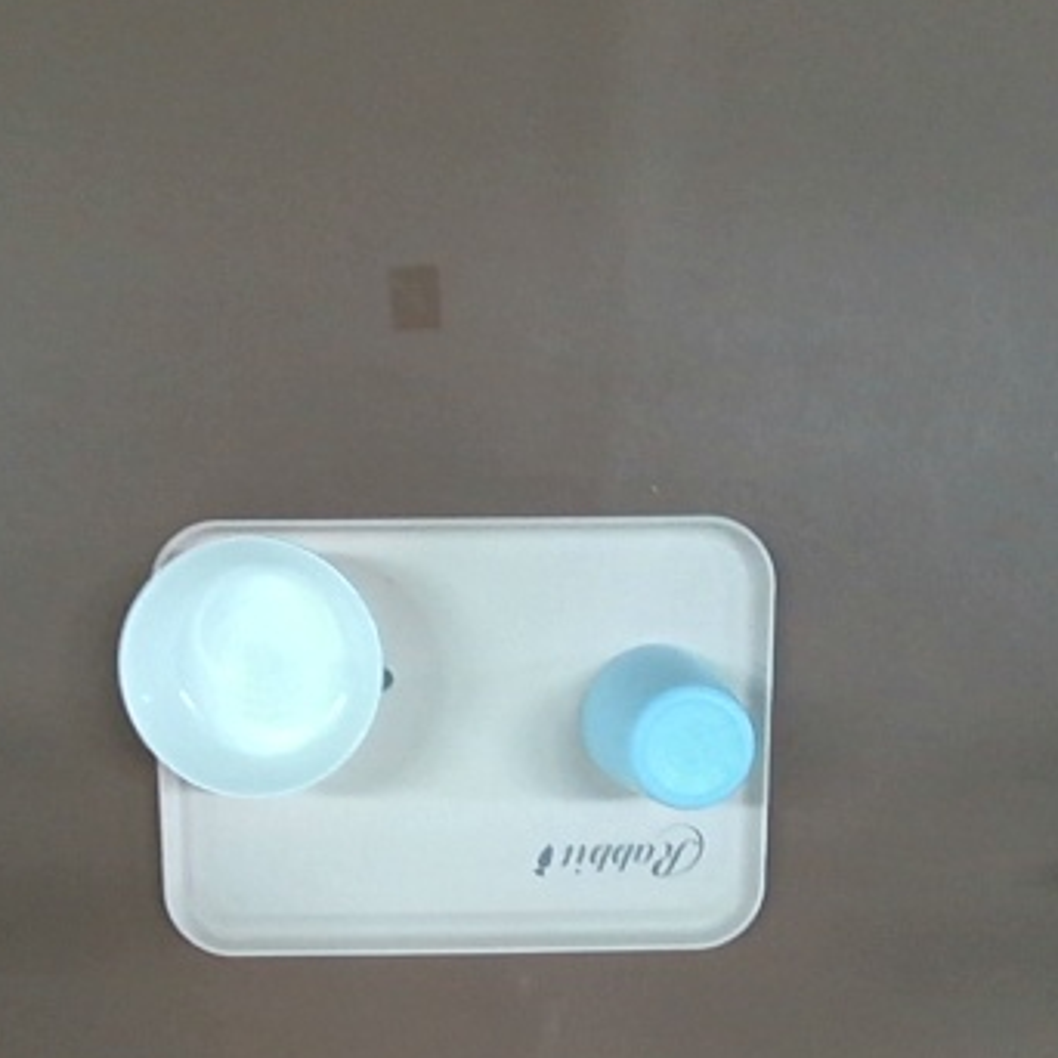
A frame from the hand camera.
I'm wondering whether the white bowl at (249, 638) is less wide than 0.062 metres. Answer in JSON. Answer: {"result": false}
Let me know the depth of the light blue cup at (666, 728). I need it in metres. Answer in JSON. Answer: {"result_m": 0.52}
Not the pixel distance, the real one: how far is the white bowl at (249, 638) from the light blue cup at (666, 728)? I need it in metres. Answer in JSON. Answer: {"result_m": 0.20}
